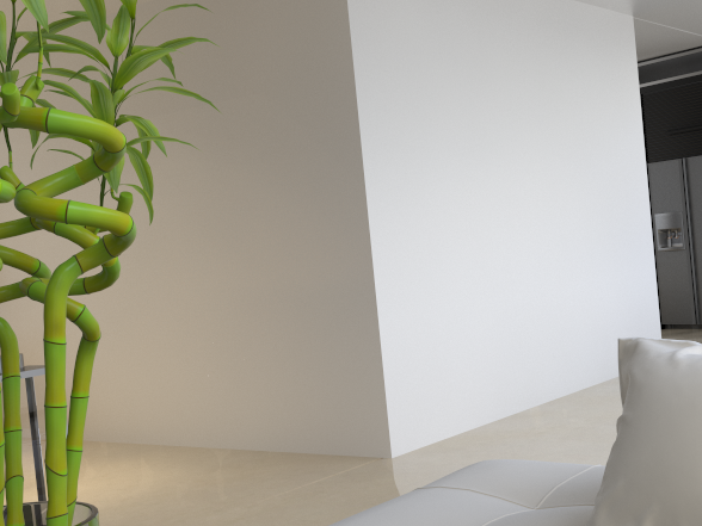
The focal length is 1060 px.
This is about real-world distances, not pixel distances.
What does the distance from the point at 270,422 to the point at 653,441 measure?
459 cm

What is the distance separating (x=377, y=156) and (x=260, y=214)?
86 cm

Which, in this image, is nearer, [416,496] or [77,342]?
[416,496]

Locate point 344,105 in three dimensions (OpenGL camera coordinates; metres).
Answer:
(-0.04, 0.88, -5.94)

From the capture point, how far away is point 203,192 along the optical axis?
670 cm

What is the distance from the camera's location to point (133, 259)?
7.18 m

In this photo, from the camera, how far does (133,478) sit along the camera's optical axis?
6076mm

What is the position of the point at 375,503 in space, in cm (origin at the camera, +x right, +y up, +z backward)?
(11, -112, -488)

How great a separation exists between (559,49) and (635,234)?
176 cm

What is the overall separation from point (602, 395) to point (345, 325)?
228 centimetres

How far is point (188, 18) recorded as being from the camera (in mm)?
6675

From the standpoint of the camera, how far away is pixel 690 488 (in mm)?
1954

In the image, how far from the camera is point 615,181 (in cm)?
835

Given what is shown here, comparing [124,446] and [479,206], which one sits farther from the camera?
[124,446]

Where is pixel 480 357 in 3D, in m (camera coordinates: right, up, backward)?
(0.82, -0.60, -6.67)

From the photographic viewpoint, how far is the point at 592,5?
27.0 ft

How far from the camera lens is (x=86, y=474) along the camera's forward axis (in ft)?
20.9

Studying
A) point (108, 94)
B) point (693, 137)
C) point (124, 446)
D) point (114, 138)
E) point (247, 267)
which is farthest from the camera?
point (693, 137)

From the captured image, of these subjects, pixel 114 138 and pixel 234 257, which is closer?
pixel 114 138

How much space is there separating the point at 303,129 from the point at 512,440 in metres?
2.16

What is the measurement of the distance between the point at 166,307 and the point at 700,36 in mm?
6036

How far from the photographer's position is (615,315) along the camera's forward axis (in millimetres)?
8195

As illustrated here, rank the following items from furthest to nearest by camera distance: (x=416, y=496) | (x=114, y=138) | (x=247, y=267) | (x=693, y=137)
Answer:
(x=693, y=137)
(x=247, y=267)
(x=416, y=496)
(x=114, y=138)
